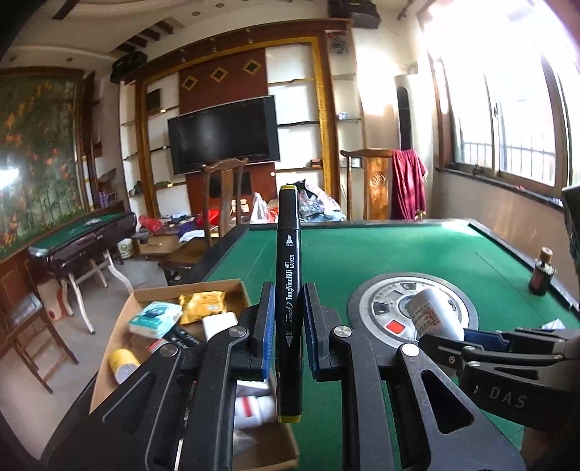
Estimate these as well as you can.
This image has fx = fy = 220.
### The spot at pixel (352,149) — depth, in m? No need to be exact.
approximately 2.05 m

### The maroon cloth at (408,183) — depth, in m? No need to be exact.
approximately 1.14 m

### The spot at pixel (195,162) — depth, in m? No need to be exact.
approximately 2.19 m

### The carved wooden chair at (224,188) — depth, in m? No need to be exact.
approximately 1.07 m

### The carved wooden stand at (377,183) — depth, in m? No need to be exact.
approximately 1.26 m

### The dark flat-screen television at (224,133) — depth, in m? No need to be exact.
approximately 2.04 m

